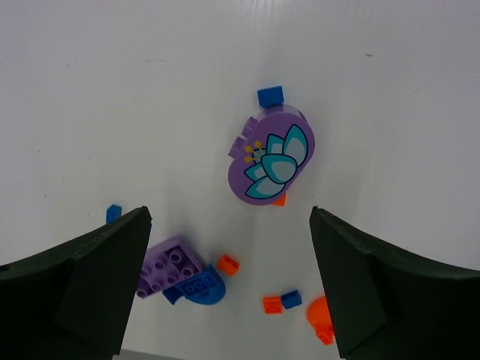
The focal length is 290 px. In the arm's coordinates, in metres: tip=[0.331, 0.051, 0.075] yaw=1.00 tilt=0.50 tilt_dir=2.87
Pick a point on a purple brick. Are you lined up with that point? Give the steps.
Purple brick: pixel (170, 262)
Where the gripper would land: (241, 185)
Error right in the picture ≈ -0.059 m
Error up in the picture ≈ -0.075 m
Picture right, in the arm's axes = (cos(yaw), sin(yaw)) = (cos(1.00), sin(1.00)) = (0.540, 0.841)
Picture up, in the arm's axes = (-sin(yaw), cos(yaw)) = (-0.841, 0.540)
Move = error right · picture right + error up · picture up = -0.059 · (0.540, 0.841) + (-0.075) · (-0.841, 0.540) = (0.031, -0.090) m
Target = tip + move = (0.331, 0.051) + (0.031, -0.090) = (0.362, -0.039) m
Distance to move = √(0.031² + (-0.090)²) = 0.095 m
Lined up (within 0.02 m)? 0.095 ≥ 0.02, so no
